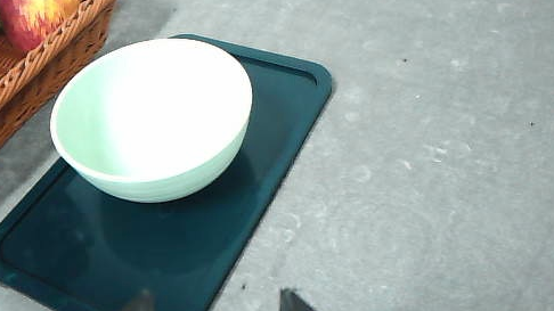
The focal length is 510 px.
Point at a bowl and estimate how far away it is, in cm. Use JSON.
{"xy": [149, 122], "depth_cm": 39.5}
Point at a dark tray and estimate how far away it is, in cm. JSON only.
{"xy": [79, 248], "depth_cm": 34.5}
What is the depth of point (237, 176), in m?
0.37
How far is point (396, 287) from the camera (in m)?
0.31
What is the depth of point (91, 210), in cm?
36.4
